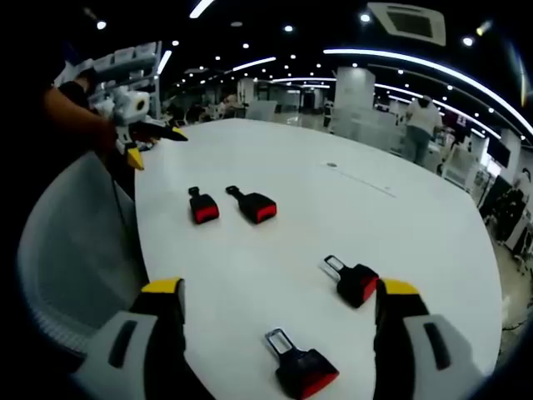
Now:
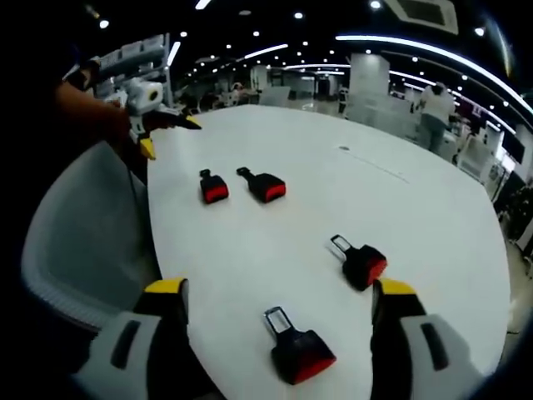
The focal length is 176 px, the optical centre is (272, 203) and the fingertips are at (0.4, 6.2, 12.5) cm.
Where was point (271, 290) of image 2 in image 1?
[267, 311]
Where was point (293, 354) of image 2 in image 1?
[297, 373]
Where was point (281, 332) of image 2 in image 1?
[283, 353]
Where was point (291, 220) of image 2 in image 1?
[282, 241]
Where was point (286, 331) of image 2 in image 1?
[288, 351]
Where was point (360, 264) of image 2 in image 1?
[354, 283]
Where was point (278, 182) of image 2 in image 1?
[269, 202]
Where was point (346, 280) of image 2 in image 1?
[341, 299]
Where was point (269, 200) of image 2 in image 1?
[260, 221]
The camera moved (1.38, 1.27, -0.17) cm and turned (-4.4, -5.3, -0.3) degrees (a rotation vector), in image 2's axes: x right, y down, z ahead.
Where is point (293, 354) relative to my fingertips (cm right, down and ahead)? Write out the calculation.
Same point in image 1: (297, 373)
Lens distortion: too large to triangulate
Estimated depth ≈ 11.1 cm
Right of the camera ≈ 1.8 cm
Down from the camera ≈ 13.1 cm
From the fingertips = (right, down, depth) - fingertips = (1.8, 13.1, 11.1) - (0.4, 6.2, 12.5) = (1.4, 6.9, -1.4) cm
Is that point where the fingertips would close? no
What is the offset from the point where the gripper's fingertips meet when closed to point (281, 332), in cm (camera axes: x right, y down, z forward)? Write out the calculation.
Same point in image 1: (283, 353)
Lens distortion: significant, but it mostly cancels in the depth
Without the rotation = (283, 353) rotated by (4.4, 5.3, 0.3) degrees = (298, 332)
Disparity in x = 298 - 281 = 17 px
Pixels from centre = 298 - 272 = 26 px
Depth = (focal length * move right - pixels from centre * move ahead) / disparity = (176 * 1.38 - 26 * (-0.17)) / 17 = (242.88 - (-4.42)) / 17 = 247.3 / 17 = 14.5 cm
Right of the camera ≈ 0.9 cm
Down from the camera ≈ 13.2 cm
From the fingertips = (right, down, depth) - fingertips = (0.9, 13.2, 14.5) - (0.4, 6.2, 12.5) = (0.5, 7.0, 2.0) cm
Is that point where the fingertips would close? no
